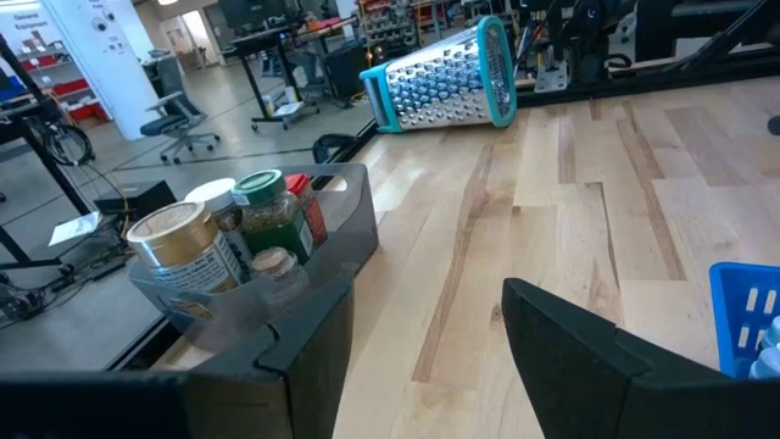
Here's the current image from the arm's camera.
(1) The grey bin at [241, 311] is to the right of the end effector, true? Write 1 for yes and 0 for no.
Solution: 0
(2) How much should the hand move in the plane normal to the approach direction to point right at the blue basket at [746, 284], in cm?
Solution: 17.5 cm to the right, 4.5 cm down.
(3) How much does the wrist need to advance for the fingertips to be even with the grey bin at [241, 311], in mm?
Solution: Around 139 mm.
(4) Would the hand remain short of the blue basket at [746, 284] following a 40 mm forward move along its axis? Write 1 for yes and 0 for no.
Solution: 1
